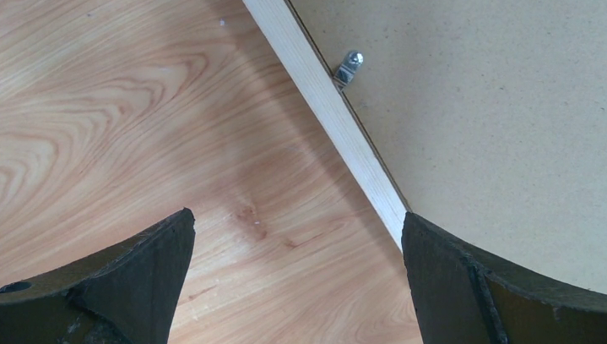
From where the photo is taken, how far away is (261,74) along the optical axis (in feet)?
0.686

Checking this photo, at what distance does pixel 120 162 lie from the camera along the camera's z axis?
214mm

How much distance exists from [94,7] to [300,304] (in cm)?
22.0

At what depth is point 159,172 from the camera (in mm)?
218

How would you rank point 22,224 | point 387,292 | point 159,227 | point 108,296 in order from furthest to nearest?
point 387,292 > point 22,224 > point 159,227 > point 108,296

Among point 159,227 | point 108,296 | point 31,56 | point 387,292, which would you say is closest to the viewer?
point 108,296

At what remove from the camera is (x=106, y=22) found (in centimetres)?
19.2

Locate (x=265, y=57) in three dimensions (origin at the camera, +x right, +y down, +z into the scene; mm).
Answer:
(-22, -64, 207)

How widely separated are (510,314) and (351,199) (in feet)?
0.540

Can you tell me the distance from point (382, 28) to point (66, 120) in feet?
0.606

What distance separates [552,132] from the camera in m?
0.233

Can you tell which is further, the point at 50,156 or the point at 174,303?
the point at 50,156

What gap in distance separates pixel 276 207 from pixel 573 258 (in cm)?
21.7

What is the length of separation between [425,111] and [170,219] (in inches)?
6.35

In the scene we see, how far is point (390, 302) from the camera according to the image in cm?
26.4

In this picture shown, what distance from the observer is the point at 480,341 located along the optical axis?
0.085 meters

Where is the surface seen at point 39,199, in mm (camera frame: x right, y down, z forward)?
(-158, 17, 214)

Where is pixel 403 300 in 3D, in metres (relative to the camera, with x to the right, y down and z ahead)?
(0.073, 0.094, 0.264)

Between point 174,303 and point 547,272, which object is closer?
point 174,303

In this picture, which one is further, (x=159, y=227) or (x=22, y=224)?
(x=22, y=224)

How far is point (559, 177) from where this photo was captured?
242 mm

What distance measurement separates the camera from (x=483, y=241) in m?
0.252
